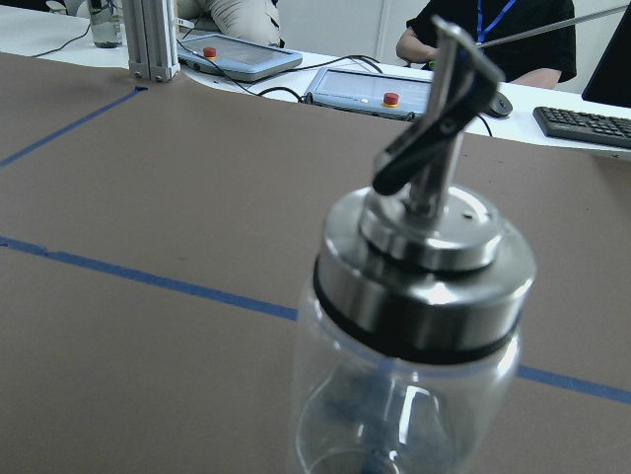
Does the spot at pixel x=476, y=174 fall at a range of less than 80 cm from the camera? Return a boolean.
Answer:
true
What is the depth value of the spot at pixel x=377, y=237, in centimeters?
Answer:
10.2 cm
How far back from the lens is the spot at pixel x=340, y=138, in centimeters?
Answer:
56.6 cm
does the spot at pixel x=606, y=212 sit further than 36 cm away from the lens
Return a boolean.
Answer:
true
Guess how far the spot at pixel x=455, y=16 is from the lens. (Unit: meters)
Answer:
1.642 m
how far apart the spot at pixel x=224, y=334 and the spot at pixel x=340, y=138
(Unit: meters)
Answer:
0.340 m
